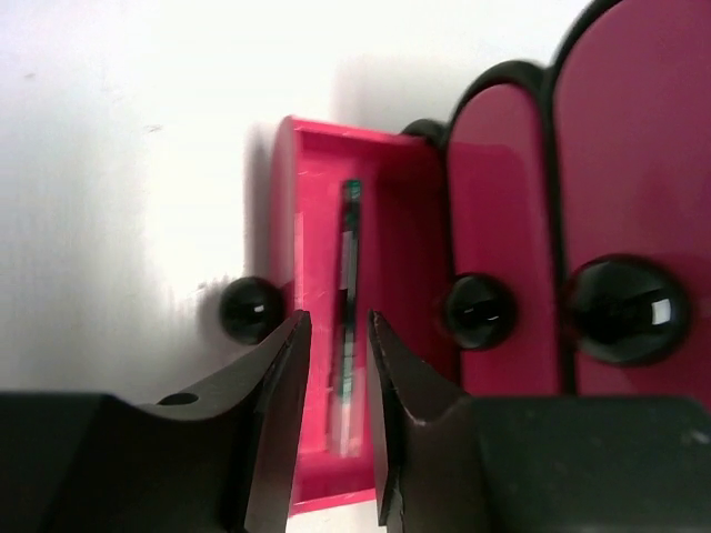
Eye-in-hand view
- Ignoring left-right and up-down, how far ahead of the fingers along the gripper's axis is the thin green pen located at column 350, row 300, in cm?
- The axial distance from the jaws to the thin green pen located at column 350, row 300 is 5.3 cm.
